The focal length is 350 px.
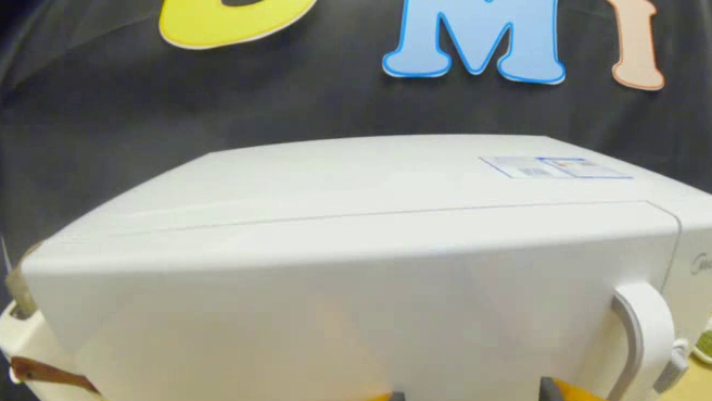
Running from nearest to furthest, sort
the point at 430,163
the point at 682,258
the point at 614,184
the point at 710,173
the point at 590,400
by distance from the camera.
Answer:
the point at 590,400, the point at 682,258, the point at 614,184, the point at 430,163, the point at 710,173

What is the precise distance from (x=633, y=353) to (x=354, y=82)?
58.7 cm

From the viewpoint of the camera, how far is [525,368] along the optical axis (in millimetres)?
135

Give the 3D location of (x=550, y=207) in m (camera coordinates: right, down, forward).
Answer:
(0.086, 0.002, 0.137)

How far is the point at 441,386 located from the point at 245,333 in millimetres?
94

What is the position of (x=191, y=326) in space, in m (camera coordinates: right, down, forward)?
(-0.076, 0.056, 0.131)

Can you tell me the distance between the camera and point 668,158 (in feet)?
1.946

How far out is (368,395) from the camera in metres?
0.140

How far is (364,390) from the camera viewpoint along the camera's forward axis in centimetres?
13.9

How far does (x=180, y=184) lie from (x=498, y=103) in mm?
563

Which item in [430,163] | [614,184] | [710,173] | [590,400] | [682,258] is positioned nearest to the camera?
[590,400]

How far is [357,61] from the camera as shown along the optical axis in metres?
0.571

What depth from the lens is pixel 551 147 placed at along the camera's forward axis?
0.299 m

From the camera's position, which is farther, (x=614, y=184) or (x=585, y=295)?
(x=614, y=184)

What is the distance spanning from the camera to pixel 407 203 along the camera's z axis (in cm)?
15.2

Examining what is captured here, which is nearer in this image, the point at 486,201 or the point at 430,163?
the point at 486,201

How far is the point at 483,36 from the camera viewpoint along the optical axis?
555 millimetres

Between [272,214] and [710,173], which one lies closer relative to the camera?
[272,214]

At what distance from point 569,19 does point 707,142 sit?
0.538 meters

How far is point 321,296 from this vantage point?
122 mm

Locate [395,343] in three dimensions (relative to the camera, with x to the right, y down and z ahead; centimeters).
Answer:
(1.3, 6.6, 12.9)

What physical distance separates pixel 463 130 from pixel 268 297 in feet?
1.862

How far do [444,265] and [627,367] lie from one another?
0.106 meters
